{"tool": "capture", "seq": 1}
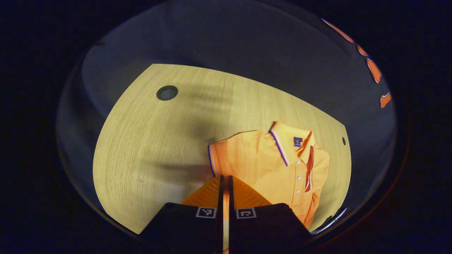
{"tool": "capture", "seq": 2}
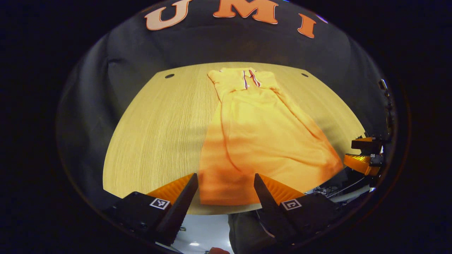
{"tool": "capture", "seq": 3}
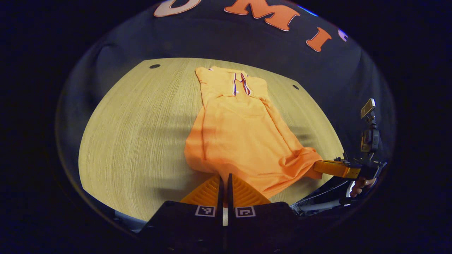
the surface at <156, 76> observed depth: 0.353 m.
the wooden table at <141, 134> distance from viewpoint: 0.207 m.
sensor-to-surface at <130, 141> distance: 0.188 m.
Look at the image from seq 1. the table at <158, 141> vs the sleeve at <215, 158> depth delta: 0.044 m.
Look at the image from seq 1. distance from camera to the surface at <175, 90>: 0.262 m.
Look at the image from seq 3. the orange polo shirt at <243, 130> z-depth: 0.272 m.
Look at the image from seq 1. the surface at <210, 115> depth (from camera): 0.255 m.
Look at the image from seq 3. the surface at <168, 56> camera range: 0.437 m.
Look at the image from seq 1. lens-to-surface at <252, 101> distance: 0.305 m.
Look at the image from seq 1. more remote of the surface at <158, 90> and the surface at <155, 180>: The surface at <158, 90>.
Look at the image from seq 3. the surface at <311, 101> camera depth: 0.534 m.
